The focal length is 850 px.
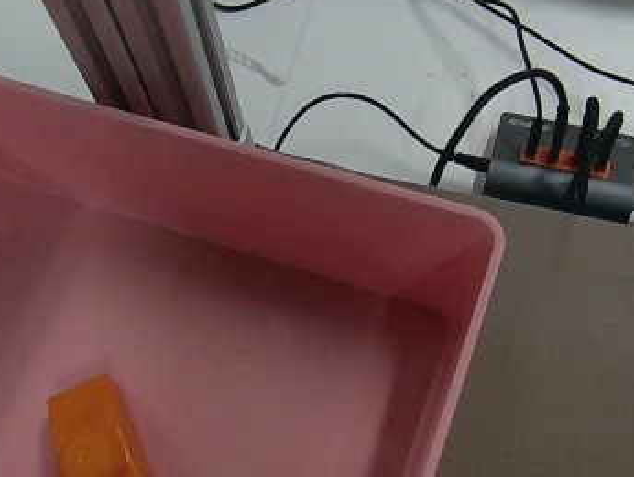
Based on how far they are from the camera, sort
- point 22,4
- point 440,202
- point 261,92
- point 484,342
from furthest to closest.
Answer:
point 22,4, point 261,92, point 484,342, point 440,202

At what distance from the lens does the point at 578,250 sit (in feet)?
1.46

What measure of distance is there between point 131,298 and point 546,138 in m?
0.29

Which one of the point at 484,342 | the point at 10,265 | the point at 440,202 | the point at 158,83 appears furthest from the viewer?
the point at 10,265

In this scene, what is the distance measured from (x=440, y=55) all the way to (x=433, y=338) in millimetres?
274

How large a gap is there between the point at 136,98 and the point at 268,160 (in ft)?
0.27

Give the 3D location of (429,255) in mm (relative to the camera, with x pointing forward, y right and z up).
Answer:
(388, 52, -8)

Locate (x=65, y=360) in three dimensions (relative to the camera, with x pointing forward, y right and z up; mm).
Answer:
(434, -130, -63)

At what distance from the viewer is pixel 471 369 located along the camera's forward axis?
423mm

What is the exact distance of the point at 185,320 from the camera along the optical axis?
0.44 meters

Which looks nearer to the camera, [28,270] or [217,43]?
[217,43]

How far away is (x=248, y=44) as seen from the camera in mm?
645

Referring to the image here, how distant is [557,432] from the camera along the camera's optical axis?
40.7cm

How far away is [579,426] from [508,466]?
0.04 m

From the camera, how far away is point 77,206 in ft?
1.54

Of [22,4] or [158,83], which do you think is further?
[22,4]

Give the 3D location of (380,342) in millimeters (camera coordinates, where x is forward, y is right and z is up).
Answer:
(428, 32, -53)

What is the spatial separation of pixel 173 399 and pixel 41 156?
0.463 ft

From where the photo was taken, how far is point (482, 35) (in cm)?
63.3

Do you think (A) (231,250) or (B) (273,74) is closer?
(A) (231,250)

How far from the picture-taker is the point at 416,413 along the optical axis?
41.2 cm

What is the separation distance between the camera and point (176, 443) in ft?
1.35
